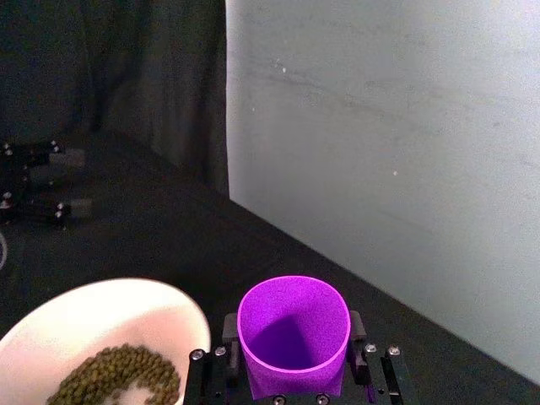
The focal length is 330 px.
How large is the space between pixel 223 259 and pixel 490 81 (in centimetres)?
48.9

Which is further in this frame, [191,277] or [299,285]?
[191,277]

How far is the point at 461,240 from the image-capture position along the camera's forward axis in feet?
2.00

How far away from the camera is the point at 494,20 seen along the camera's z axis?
48.9 cm

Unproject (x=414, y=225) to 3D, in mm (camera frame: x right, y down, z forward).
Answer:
(291, 45, 663)

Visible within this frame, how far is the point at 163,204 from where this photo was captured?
0.53m

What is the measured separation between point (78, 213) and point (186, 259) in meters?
0.14

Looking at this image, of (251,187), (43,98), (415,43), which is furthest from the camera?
(251,187)

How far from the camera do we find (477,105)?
1.744ft

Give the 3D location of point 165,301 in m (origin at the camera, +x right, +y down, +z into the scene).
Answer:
(-0.084, 0.080, 0.270)

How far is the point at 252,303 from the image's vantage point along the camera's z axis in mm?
160

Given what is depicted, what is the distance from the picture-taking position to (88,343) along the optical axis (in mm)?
267

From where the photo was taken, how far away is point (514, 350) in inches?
23.88

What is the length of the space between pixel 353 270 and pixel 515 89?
0.49 metres

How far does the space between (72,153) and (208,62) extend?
512mm

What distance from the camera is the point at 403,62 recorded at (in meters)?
0.59

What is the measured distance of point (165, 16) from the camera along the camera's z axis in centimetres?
75.1

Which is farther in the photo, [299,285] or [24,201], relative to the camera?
[24,201]

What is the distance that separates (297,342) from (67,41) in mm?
775

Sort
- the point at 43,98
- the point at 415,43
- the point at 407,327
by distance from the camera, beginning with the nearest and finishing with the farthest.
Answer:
the point at 407,327 < the point at 415,43 < the point at 43,98

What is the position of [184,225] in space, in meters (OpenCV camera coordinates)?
(-0.124, 0.033, 0.486)

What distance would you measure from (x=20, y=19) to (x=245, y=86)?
0.47 metres
